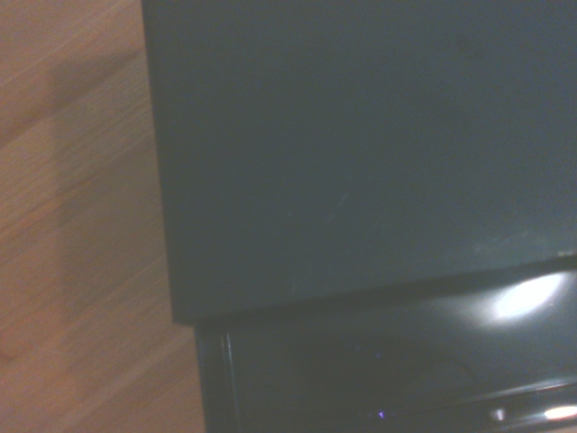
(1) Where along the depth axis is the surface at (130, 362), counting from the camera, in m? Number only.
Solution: 0.289
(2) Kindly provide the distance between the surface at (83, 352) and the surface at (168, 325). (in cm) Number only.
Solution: 4.6
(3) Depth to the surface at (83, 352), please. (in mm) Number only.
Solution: 290
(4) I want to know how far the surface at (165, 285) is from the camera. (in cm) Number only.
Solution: 29.7
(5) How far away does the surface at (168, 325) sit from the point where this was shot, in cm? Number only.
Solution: 29.3
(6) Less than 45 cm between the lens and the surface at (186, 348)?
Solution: yes
